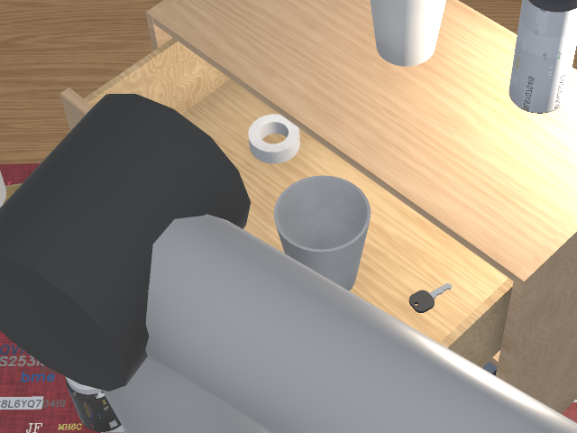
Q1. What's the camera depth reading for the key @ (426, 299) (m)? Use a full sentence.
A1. The image puts the key @ (426, 299) at a depth of 1.10 meters.

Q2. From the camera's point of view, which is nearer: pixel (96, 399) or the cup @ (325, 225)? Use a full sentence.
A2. When pixel (96, 399) and the cup @ (325, 225) are compared by distance to the camera, the closer is the cup @ (325, 225).

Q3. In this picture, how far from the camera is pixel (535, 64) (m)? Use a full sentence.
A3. In camera coordinates, pixel (535, 64) has a depth of 1.01 meters.

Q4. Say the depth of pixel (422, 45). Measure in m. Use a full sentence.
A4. Measured from the camera, pixel (422, 45) is 1.09 meters away.

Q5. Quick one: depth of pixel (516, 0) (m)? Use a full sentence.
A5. Pixel (516, 0) lies at roughly 3.04 meters from the camera.

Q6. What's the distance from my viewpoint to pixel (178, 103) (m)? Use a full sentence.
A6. Pixel (178, 103) sits 1.26 meters from the camera.

